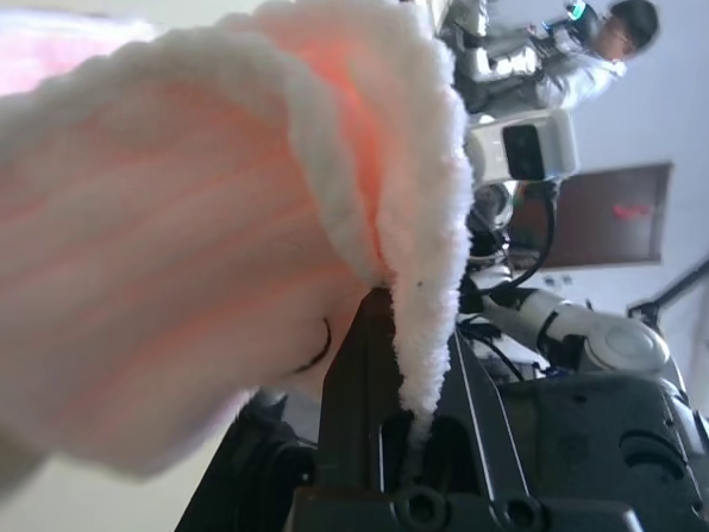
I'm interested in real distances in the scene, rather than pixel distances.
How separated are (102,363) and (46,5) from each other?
0.555 ft

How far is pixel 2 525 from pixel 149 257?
10.6 centimetres

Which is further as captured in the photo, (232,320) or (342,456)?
(232,320)

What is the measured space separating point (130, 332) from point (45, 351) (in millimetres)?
23

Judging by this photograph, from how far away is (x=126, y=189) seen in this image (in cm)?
12.7

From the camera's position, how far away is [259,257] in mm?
128

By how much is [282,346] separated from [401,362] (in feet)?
0.155

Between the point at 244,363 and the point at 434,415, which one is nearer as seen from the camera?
the point at 434,415

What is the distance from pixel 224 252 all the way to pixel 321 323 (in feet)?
0.107

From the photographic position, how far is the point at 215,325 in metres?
0.135

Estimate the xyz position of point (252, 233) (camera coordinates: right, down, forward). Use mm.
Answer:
(-27, -9, 126)

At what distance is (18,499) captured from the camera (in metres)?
0.155

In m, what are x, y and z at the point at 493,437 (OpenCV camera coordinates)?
(0.024, 0.029, 0.079)

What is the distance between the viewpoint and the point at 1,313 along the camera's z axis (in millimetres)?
128

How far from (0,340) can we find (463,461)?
0.419 ft

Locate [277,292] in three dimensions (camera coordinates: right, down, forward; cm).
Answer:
(-2.1, 0.7, 13.1)

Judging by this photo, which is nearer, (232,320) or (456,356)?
(456,356)

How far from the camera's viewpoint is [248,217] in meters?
0.126

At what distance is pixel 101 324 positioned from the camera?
0.132 meters

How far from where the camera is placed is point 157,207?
0.416 ft

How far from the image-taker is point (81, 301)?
12.9cm
